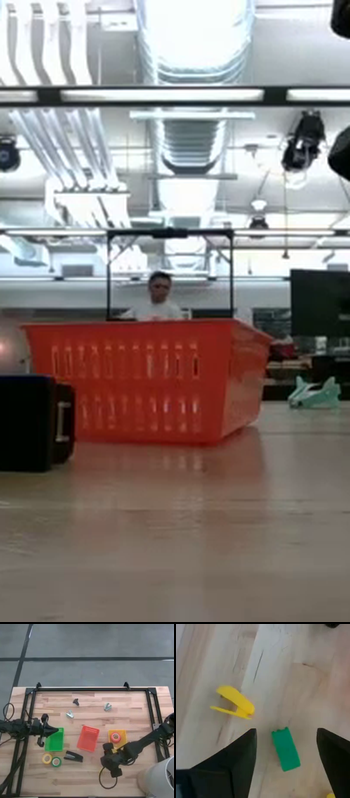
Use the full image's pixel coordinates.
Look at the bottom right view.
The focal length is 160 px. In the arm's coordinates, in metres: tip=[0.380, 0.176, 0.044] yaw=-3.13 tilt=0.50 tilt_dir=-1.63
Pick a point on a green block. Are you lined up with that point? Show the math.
Green block: pixel (285, 750)
Where the gripper would land: (286, 736)
Offset right in the picture ≈ 0.000 m
Offset up in the picture ≈ -0.013 m
Picture right, in the arm's axes = (cos(yaw), sin(yaw)) = (cos(-3.13), sin(-3.13)) = (-1.000, -0.012)
Picture up, in the arm's axes = (-sin(yaw), cos(yaw)) = (0.012, -1.000)
Move = offset right × picture right + offset up × picture up = 0.000 × (-1.000, -0.012) + (-0.013) × (0.012, -1.000) = (0.000, 0.013) m
Goal = tip + move = (0.380, 0.176) + (0.000, 0.013) = (0.380, 0.189) m
Distance to move = √(0.000² + 0.013²) = 0.013 m
Lined up (within 0.02 m)? 0.013 < 0.02, so yes
